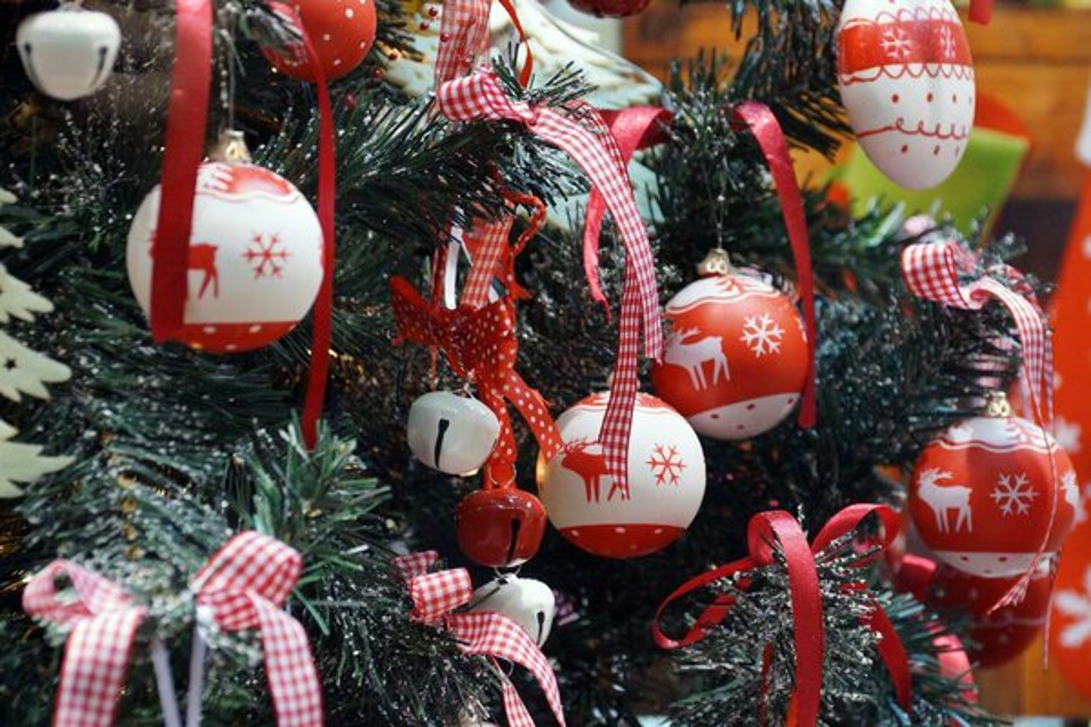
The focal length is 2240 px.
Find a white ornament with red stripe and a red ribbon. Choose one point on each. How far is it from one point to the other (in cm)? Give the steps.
White ornament with red stripe: pixel (239, 255), depth ~ 82.6 cm
Red ribbon: pixel (791, 226), depth ~ 110.7 cm
Offset across the image ~ 23.6 cm
Depth offset = 110.7 - 82.6 = 28.1 cm
Total distance = sqrt(offset across the image**2 + depth offset**2) = sqrt(23.6**2 + 28.1**2) = 36.7 cm
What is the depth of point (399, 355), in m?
1.042
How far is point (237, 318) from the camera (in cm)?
83.2
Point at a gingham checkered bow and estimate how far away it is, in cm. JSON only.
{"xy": [626, 219], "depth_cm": 93.6}
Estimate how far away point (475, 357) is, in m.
1.000
